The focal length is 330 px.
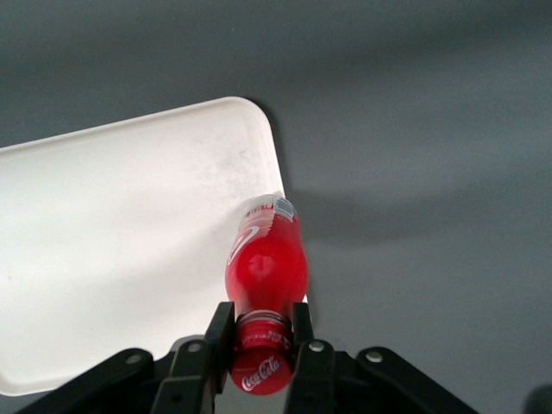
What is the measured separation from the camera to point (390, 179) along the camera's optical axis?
1.042 ft

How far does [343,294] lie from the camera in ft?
1.143

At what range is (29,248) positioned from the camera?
338 mm

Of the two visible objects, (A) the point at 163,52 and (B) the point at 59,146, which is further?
(B) the point at 59,146

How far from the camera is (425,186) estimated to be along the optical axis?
319 millimetres

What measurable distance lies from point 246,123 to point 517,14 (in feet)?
0.824

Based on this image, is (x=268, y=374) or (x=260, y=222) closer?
(x=268, y=374)

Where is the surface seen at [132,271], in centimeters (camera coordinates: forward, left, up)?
(34.3, 15.3, -6.6)

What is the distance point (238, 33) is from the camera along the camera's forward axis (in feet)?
0.938

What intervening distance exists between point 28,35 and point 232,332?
0.320 metres

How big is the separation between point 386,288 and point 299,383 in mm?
288

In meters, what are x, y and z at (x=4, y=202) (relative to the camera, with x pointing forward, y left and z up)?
(0.325, 0.272, 0.005)

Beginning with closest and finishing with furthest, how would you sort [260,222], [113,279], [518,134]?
[260,222] < [518,134] < [113,279]

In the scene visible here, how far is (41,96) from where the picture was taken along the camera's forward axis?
0.300 m

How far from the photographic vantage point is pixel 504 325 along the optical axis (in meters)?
0.357

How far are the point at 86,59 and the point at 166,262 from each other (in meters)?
0.202

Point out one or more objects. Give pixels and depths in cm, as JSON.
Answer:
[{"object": "cream-pink tray", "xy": [112, 259], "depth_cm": 34.0}, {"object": "small red coke bottle", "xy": [266, 263], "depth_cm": 17.9}]

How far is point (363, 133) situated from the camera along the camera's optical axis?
0.307 meters
